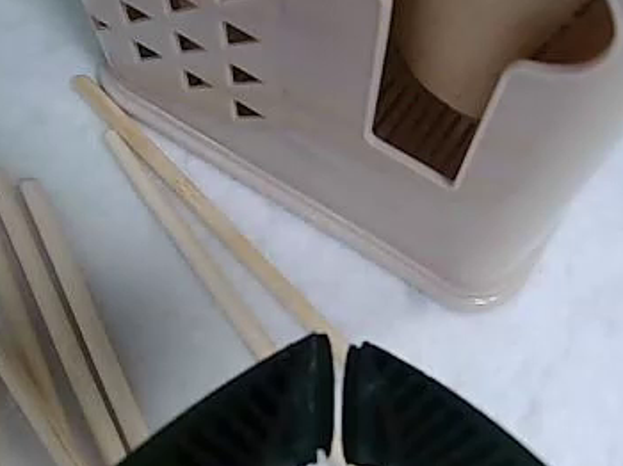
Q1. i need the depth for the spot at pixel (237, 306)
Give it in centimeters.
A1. 21.9 cm.

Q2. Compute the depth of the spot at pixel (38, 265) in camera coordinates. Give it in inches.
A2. 8.8 in.

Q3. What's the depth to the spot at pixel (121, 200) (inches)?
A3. 9.2 in.

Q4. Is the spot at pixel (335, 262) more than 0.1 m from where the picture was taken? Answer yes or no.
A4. Yes.

